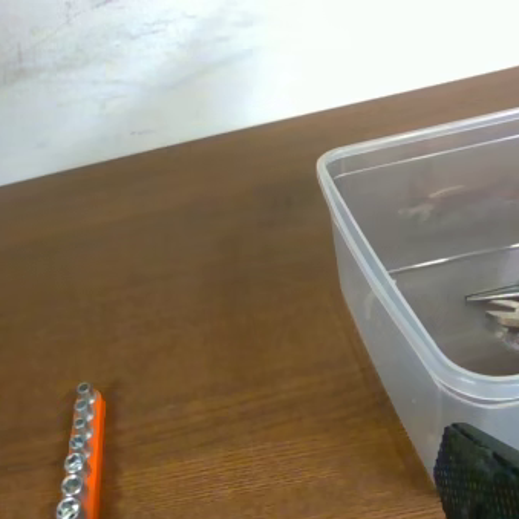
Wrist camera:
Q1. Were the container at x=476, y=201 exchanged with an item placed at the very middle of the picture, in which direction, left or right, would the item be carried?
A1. Right

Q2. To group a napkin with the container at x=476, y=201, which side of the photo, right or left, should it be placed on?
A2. Right

